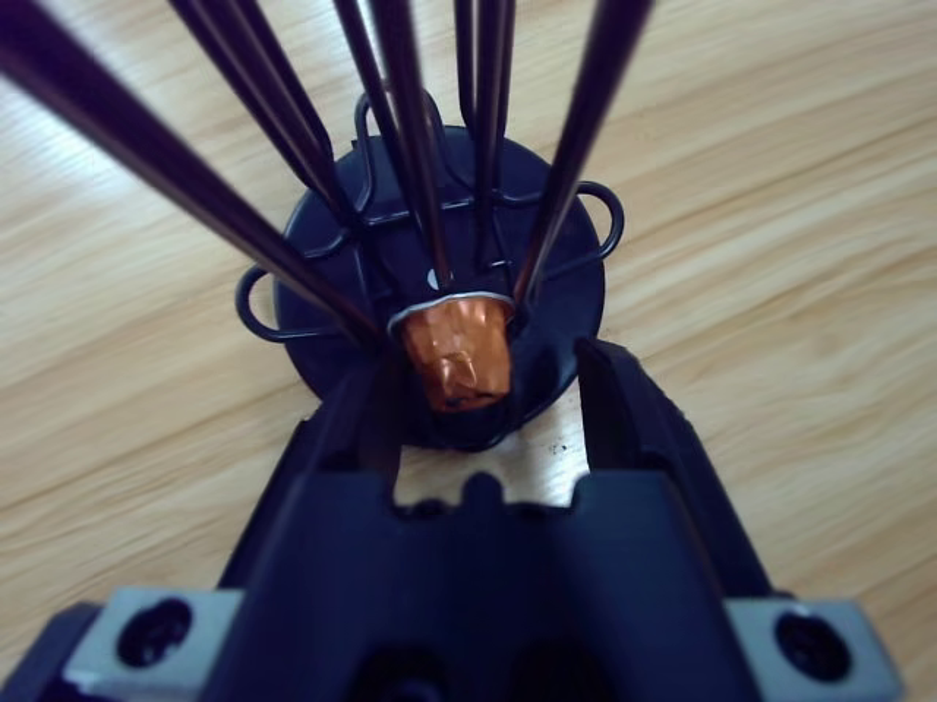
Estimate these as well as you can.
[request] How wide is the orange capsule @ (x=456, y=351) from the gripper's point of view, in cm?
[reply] 2.6 centimetres
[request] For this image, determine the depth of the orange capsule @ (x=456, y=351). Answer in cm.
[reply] 11.1 centimetres
